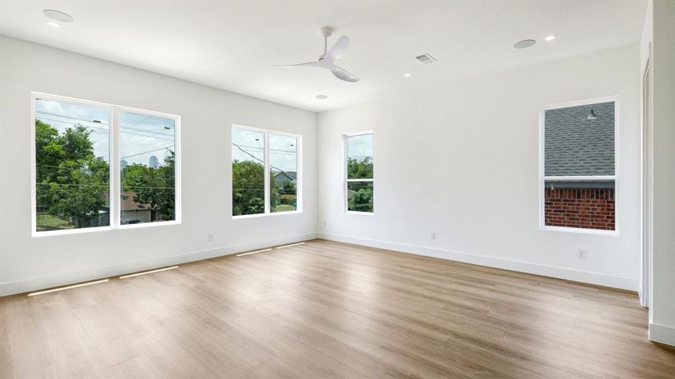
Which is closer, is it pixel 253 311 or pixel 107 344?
pixel 107 344

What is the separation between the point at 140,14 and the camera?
3162 millimetres

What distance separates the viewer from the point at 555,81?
431 cm

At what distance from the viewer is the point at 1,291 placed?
3.58m

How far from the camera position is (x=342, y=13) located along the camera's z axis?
3.14 metres

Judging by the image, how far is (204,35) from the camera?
3.60m

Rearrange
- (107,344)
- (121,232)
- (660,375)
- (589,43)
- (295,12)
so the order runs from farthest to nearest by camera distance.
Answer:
(121,232) > (589,43) > (295,12) > (107,344) > (660,375)

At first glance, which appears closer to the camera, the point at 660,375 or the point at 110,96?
the point at 660,375

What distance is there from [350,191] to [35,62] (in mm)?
5191

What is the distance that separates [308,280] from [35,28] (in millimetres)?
4141

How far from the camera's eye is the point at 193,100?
5.28 metres

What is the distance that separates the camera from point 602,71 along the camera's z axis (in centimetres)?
398

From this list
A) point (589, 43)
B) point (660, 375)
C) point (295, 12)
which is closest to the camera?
point (660, 375)

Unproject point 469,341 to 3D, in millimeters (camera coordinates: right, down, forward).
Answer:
(1038, 1194, 2529)

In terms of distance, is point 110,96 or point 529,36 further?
point 110,96

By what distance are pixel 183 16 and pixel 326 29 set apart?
4.70ft

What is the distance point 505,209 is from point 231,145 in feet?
15.2

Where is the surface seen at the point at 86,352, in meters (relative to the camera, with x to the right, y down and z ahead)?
(-1.87, 1.21, 2.39)

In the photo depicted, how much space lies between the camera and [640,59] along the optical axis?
3.69 meters

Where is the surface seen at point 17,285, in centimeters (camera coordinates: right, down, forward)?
(-365, 110, 368)

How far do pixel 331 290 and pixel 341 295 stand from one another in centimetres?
22

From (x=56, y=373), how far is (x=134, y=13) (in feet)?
10.2

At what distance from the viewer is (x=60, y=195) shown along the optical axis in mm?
4078
